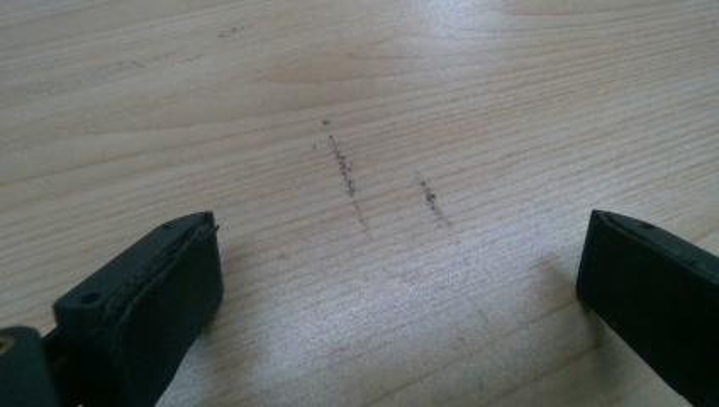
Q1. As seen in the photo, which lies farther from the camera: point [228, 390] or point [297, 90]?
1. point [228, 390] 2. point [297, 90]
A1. 2.

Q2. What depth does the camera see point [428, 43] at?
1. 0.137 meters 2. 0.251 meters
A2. 1.

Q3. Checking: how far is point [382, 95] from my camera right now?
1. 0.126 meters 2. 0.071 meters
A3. 1.

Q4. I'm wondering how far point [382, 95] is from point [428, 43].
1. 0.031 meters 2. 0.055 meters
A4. 1.

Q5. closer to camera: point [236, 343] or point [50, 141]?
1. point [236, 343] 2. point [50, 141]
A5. 1.

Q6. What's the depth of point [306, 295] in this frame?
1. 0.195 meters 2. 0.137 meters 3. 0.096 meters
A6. 3.

